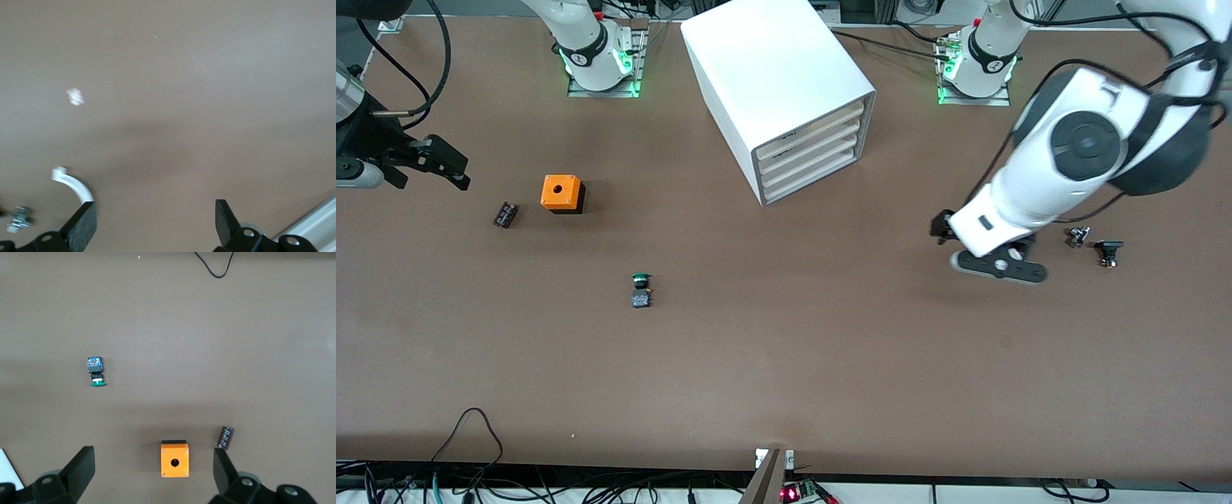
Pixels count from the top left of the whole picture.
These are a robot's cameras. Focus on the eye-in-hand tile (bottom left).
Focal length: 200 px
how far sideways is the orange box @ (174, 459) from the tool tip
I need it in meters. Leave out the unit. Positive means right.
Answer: +0.028
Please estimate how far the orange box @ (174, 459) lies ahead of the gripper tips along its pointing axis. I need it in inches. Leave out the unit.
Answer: 14.2
